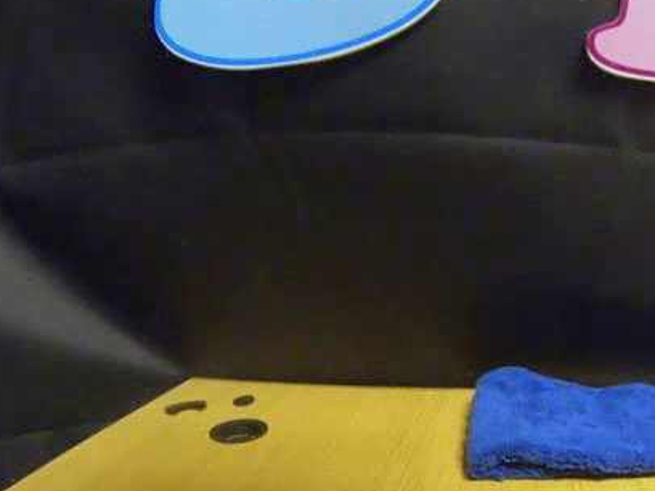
(1) What's the depth of the point at (246, 87) in this frame? Use inches. No need to be exact. Format: JSON
Solution: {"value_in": 18}
(2) Checking: how far is the point at (331, 381) from my camera right now? Use inches. No need to be exact. Format: JSON
Solution: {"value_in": 21}
(3) Of the point at (126, 424) and the point at (553, 397), which lies nearer to the camera? Format: JSON
Solution: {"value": "point at (553, 397)"}
